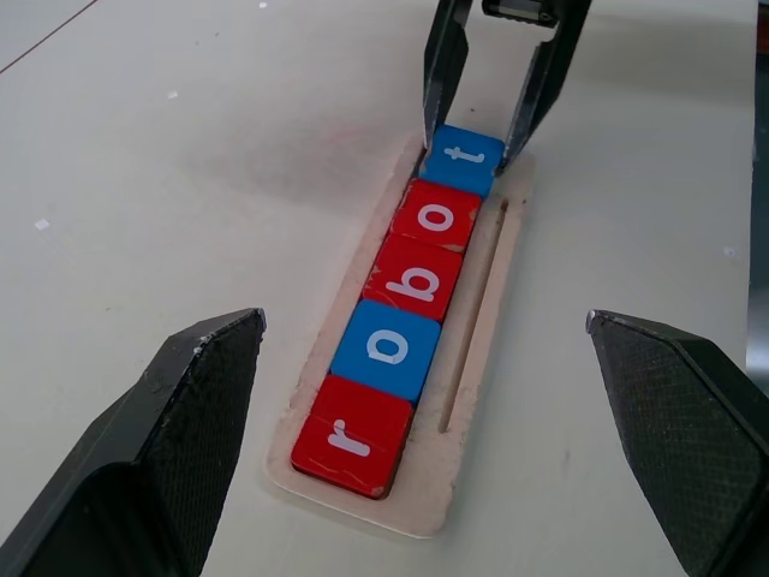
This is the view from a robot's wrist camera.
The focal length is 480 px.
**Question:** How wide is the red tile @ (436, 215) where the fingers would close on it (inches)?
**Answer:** 1.2 in wide.

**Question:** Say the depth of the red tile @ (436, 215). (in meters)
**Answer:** It's about 0.198 m away.

